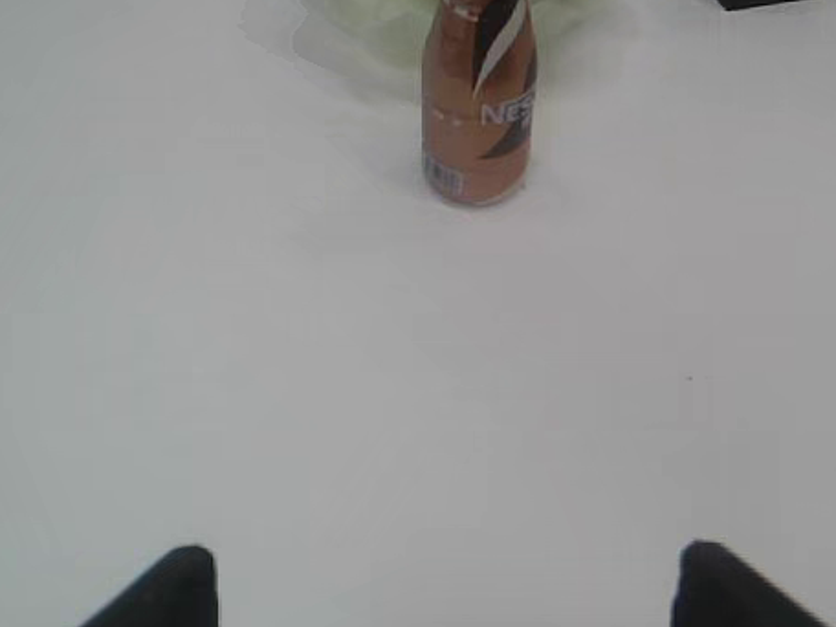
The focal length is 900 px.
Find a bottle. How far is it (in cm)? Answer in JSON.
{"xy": [483, 44], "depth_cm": 41.7}
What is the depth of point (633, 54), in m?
0.578
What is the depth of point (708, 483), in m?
0.394
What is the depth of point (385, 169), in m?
0.513
